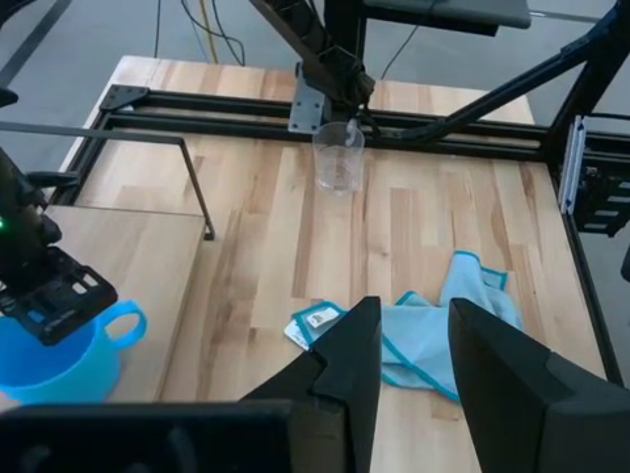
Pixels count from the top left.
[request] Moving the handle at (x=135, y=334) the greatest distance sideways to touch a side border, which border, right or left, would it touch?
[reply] right
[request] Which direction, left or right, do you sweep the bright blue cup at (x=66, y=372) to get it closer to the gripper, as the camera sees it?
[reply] right
